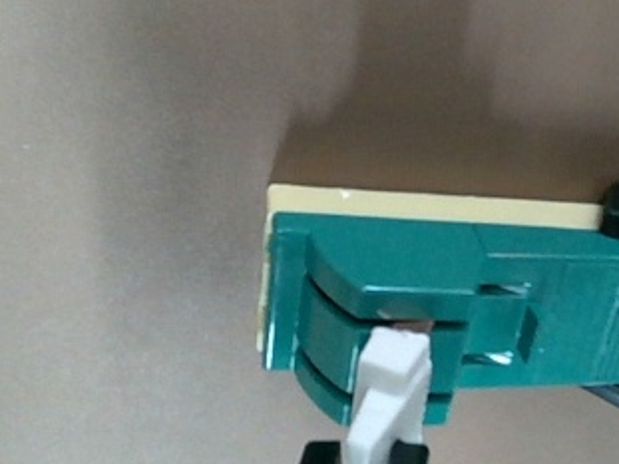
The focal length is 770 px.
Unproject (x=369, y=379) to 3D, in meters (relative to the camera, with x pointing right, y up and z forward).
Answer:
(0.013, -0.030, 0.159)

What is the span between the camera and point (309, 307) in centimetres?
18.8

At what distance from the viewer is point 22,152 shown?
0.196 m

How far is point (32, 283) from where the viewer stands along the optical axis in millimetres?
215

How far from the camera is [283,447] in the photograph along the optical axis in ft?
0.827

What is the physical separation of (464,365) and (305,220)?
0.058 meters

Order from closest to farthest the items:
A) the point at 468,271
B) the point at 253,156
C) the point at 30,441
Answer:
the point at 468,271 < the point at 253,156 < the point at 30,441

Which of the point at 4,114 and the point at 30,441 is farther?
the point at 30,441

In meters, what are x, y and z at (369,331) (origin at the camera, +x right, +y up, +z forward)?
(0.014, -0.022, 0.172)

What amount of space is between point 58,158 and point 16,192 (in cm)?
1.4

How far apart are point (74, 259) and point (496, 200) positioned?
0.372 ft

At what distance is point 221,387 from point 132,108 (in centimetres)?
9.0

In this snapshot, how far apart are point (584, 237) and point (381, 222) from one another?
2.14 inches

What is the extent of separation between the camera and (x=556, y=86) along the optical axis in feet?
0.636

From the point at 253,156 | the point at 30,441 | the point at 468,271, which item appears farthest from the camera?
the point at 30,441

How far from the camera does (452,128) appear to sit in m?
0.198

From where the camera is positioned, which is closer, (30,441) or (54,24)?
(54,24)

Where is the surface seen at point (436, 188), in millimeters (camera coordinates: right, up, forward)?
(35, 12, 207)

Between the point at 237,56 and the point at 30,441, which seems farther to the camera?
the point at 30,441

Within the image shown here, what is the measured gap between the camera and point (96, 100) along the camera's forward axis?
190mm

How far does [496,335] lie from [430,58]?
72 millimetres

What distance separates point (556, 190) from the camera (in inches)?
8.25

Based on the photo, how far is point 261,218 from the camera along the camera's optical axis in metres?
0.209
